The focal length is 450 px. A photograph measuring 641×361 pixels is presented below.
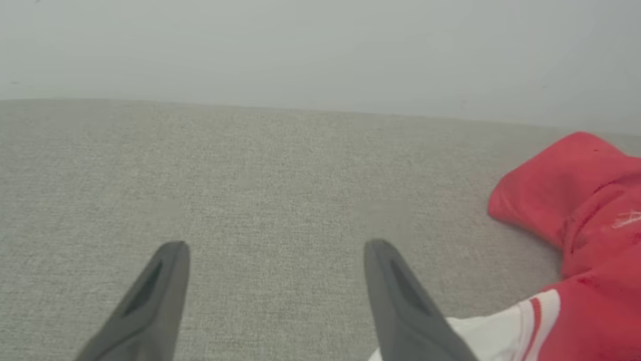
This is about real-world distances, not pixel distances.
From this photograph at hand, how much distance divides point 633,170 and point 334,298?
0.185m

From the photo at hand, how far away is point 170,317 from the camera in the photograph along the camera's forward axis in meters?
0.083

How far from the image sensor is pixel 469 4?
0.596m

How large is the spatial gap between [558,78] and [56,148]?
0.645m

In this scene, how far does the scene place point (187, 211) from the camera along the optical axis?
0.909ft

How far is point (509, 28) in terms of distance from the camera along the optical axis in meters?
0.617

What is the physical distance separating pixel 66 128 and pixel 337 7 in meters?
0.367

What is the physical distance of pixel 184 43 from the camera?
0.597 meters

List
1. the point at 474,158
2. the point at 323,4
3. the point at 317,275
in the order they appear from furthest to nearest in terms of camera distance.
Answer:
the point at 323,4 > the point at 474,158 > the point at 317,275

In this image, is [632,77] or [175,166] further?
[632,77]

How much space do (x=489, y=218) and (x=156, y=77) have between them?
1.625 ft

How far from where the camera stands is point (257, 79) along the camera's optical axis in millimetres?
630

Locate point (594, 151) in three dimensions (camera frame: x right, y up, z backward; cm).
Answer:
(16.2, 1.7, -27.2)

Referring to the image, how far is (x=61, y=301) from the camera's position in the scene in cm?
21.0

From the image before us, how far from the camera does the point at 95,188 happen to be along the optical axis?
0.292 meters

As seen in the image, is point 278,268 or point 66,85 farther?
point 66,85

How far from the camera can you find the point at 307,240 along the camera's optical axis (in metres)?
0.265

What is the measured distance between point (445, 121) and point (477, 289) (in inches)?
9.50

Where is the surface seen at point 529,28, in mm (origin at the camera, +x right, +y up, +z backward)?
(277, 201, -619)

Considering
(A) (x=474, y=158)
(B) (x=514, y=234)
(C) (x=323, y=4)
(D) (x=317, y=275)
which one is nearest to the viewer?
(D) (x=317, y=275)

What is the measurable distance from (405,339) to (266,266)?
174 millimetres

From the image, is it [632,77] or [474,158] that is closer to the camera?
[474,158]

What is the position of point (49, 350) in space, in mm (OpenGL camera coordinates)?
(-125, -78, -188)
